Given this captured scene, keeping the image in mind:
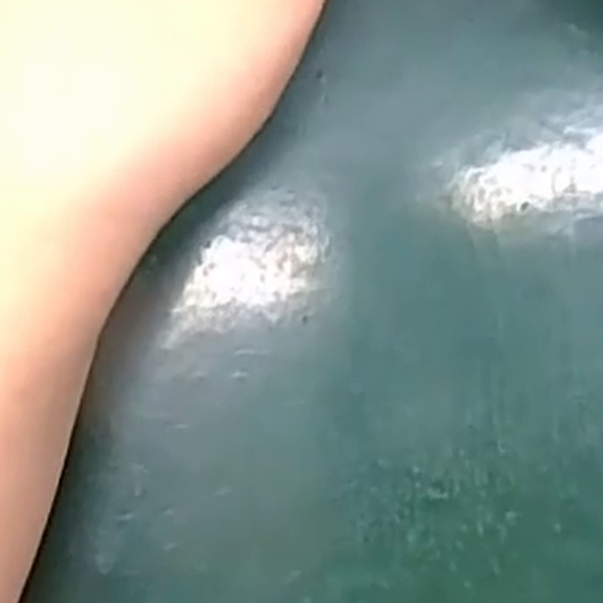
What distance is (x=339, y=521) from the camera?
284 mm

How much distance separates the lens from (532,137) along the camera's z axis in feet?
0.916

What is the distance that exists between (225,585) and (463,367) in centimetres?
8.3

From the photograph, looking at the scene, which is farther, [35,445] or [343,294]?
[343,294]

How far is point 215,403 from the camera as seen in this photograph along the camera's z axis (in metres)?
0.286

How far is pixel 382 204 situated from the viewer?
11.07 inches

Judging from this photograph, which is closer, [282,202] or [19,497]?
[19,497]

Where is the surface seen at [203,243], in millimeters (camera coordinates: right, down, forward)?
(-26, -16, 285)

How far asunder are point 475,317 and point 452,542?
0.058 meters

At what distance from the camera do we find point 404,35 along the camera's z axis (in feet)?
0.917

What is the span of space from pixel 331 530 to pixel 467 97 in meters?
0.119

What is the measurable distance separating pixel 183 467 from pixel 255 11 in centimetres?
12.8

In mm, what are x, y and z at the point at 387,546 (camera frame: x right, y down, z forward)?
(22, 63, 282)

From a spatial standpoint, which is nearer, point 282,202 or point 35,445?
point 35,445

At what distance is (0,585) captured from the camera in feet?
0.825

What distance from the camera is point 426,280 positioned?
0.282m

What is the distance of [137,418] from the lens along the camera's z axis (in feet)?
0.940

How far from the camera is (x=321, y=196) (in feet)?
0.926

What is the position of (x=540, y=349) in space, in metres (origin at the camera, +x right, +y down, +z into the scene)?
(0.063, 0.012, 0.280)

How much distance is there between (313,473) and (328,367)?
28 millimetres

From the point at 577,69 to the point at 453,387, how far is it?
9.1cm
